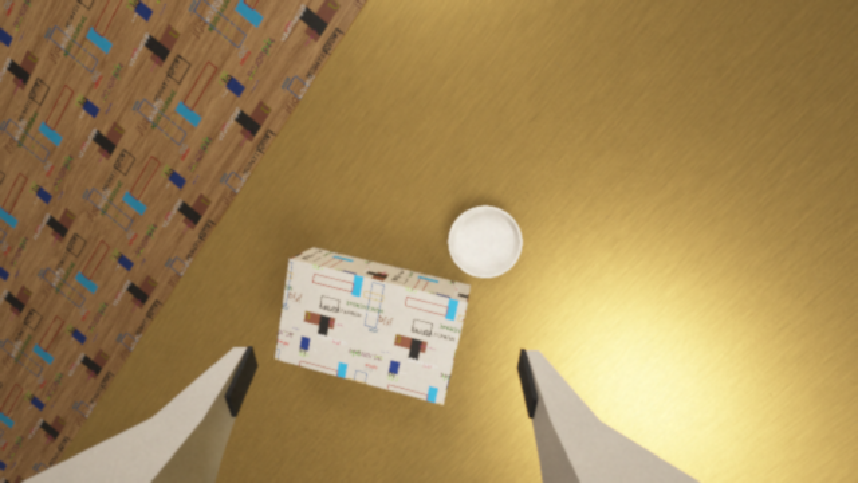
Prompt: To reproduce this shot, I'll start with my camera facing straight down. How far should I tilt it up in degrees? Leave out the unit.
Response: 13

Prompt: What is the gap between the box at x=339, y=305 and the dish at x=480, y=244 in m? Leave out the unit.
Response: 0.01

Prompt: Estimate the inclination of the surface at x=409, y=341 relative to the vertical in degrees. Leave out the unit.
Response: 90

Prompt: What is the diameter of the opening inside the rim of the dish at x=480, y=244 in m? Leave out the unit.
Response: 0.06

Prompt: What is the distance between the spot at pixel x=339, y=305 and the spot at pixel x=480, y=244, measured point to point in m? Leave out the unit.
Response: 0.13

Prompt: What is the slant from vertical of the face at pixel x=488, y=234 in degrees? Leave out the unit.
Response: 90

